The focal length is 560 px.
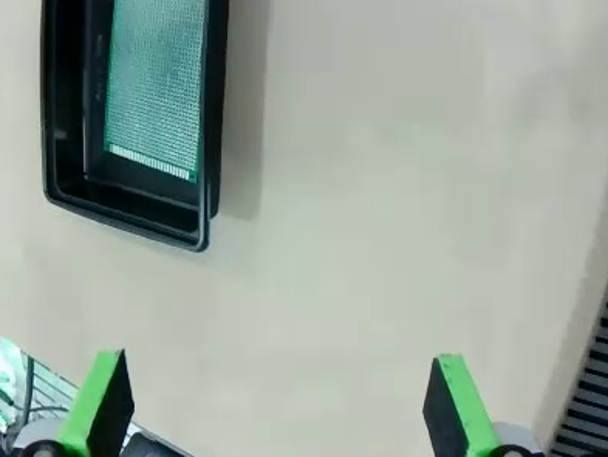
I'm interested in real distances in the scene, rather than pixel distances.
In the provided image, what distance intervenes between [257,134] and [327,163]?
0.043 m

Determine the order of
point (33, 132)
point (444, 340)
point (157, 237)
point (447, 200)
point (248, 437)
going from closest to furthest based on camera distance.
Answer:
point (447, 200) < point (444, 340) < point (157, 237) < point (248, 437) < point (33, 132)

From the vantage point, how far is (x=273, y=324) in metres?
0.323

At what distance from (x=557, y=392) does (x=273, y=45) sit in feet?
0.745

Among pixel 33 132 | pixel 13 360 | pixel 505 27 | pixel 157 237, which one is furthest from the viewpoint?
pixel 13 360

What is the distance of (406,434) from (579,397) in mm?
107

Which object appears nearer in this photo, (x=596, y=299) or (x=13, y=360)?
(x=596, y=299)

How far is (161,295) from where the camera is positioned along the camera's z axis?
363 mm

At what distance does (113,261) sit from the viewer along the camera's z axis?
37.9 centimetres

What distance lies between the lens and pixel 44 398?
2.495 ft

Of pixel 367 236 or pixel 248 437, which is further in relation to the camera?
pixel 248 437

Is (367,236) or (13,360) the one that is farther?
(13,360)

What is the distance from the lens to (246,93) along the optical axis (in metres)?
0.287

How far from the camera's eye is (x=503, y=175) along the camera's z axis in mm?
236

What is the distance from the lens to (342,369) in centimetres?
30.9

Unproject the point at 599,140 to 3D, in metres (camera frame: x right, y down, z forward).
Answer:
(0.126, -0.036, 0.211)

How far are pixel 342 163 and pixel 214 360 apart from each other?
166mm

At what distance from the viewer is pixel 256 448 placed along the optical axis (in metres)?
0.363

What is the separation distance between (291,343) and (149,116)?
0.161 m

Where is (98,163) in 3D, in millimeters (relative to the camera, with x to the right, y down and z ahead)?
(-139, -44, 355)

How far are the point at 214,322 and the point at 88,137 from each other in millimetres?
149

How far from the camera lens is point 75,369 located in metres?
0.448

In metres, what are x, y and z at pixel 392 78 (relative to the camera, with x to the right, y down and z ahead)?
(0.041, -0.069, 0.248)
